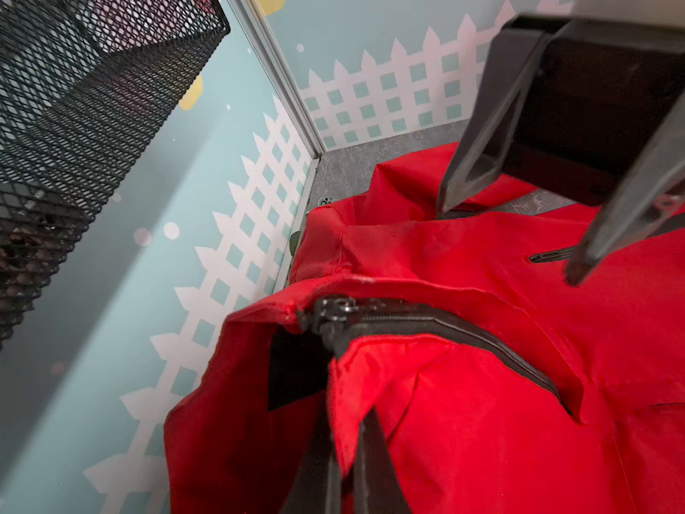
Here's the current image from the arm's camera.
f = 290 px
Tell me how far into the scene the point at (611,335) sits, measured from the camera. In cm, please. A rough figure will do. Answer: The camera is 26 cm from the point at (611,335).
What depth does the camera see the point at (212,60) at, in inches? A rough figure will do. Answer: I'd say 18 in.
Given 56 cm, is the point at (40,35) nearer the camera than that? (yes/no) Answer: Yes.
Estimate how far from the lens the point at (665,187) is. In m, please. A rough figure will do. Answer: Roughly 0.09 m.
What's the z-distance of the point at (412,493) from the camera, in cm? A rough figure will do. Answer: I'd say 14 cm.
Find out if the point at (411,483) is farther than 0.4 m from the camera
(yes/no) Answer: No.
